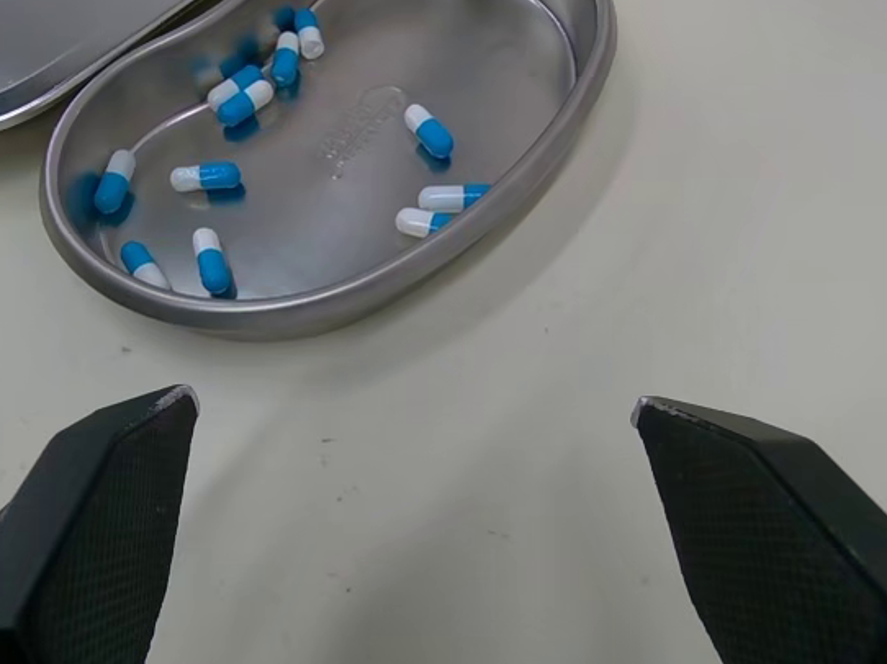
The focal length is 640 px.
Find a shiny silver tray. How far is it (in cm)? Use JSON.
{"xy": [506, 53], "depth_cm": 20.6}
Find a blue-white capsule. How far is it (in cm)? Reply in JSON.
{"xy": [429, 131], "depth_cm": 18.5}
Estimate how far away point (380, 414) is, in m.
0.156
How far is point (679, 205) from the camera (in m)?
0.175
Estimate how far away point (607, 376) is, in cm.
15.5
